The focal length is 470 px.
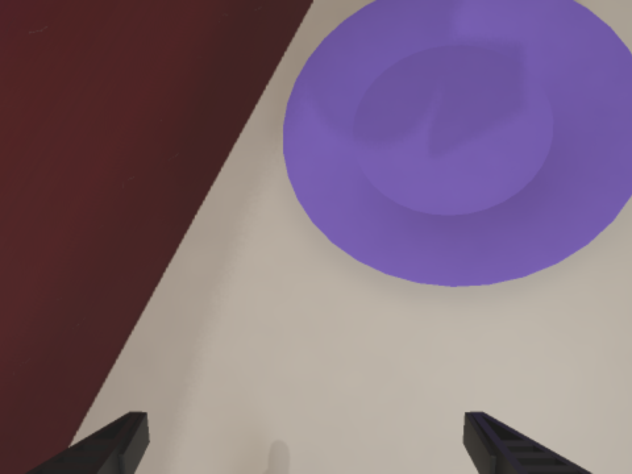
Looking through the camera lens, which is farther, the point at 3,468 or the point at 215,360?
the point at 3,468

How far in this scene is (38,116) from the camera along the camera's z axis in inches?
11.94

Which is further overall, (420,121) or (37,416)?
(37,416)

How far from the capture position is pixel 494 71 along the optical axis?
288 mm

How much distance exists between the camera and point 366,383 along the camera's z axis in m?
0.26

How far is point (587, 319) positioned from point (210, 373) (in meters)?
0.20

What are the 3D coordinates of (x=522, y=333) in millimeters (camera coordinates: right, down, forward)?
(105, 50, 248)

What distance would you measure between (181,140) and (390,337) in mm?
297

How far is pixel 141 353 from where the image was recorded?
28.4 cm

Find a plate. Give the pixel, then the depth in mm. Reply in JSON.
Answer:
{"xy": [466, 136], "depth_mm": 280}

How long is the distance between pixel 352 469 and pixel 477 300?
0.11 meters

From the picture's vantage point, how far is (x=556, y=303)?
0.25 metres

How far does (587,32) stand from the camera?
0.27 meters

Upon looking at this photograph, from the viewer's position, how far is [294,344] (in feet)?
0.88

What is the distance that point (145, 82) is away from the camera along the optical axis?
37.9cm

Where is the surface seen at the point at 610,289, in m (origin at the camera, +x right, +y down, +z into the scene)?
(0.147, 0.026, 0.247)
